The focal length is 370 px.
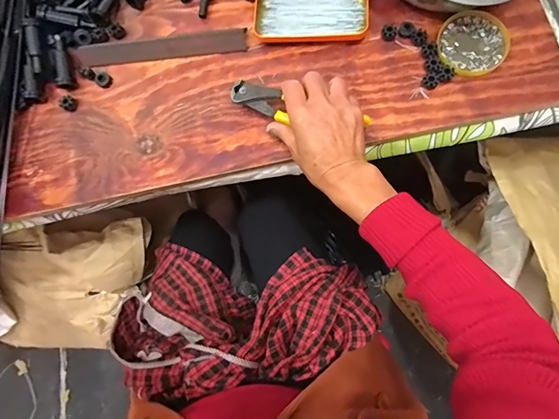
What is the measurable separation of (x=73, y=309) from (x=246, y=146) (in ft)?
2.371

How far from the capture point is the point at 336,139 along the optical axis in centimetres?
36.8

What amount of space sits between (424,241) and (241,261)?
96.7 centimetres

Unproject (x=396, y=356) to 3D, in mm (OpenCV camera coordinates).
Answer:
(333, 412, 1032)

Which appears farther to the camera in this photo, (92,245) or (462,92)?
(92,245)

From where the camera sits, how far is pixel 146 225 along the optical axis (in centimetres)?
82.6

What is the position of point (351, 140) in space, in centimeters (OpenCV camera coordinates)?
(7.5, -7.0, 37.0)

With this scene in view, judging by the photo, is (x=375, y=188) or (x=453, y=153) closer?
(x=375, y=188)

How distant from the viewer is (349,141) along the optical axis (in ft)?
1.212

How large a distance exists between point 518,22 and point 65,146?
59.9cm

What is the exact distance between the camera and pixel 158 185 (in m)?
0.469

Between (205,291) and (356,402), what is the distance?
0.292 meters

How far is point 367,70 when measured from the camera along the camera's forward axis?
0.449 m

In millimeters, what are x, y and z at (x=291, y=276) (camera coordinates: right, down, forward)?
(20, 94, 535)

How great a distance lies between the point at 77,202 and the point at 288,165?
0.262 metres

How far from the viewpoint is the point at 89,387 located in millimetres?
1280

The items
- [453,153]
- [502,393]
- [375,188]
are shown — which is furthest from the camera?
[453,153]

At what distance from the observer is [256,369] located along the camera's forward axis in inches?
19.95

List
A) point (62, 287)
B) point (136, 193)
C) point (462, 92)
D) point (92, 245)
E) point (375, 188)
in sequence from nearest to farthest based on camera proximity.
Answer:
point (375, 188), point (462, 92), point (136, 193), point (92, 245), point (62, 287)

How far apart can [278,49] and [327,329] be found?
14.41 inches

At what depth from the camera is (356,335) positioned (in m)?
0.493

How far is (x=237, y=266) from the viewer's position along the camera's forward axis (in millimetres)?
1212

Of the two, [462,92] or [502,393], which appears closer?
[502,393]
